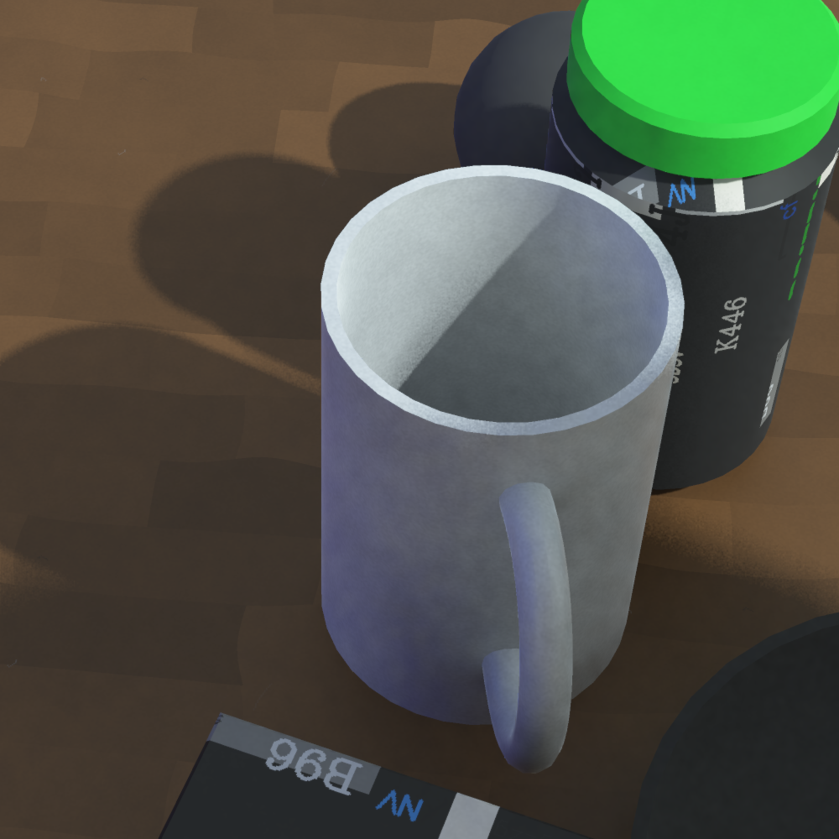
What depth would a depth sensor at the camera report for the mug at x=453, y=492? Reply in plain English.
Estimated at 0.418 m.
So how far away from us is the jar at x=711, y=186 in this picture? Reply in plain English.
0.443 m or so.
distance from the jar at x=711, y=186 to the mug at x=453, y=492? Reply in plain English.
Roughly 0.083 m in a straight line.
